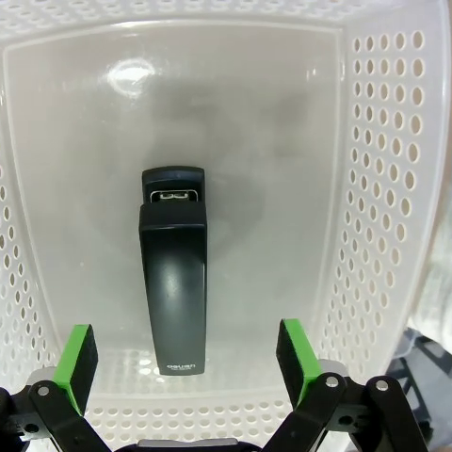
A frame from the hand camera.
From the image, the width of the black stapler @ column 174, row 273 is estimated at 0.03m.
